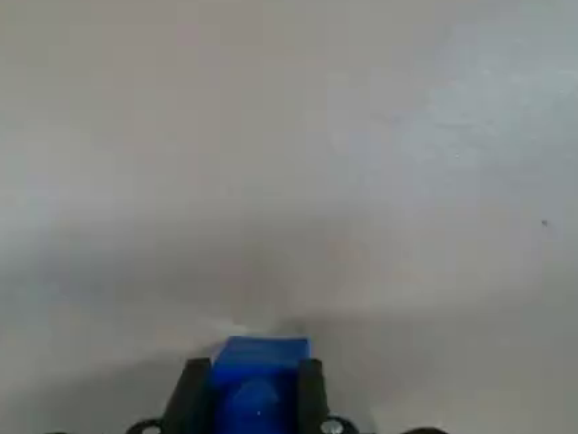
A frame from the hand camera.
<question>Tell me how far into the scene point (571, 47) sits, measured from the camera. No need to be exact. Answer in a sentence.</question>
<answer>The z-distance from the camera to point (571, 47) is 19 centimeters.</answer>
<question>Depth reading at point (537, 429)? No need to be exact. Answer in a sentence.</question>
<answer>The image puts point (537, 429) at a depth of 19 centimeters.</answer>
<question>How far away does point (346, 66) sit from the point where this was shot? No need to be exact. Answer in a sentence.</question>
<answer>The distance from the camera to point (346, 66) is 19 centimeters.</answer>
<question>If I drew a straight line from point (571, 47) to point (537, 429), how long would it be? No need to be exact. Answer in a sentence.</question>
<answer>The real-world distance between point (571, 47) and point (537, 429) is approximately 14 centimeters.</answer>
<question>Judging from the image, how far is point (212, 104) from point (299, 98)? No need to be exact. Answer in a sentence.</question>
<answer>Taking depth into account, point (212, 104) and point (299, 98) are 3 centimeters apart.</answer>
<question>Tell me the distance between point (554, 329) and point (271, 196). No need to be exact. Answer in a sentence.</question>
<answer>Measured point to point, point (554, 329) and point (271, 196) are 11 centimeters apart.</answer>
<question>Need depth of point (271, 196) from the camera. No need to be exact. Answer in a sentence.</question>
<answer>Point (271, 196) is at a depth of 20 centimeters.</answer>
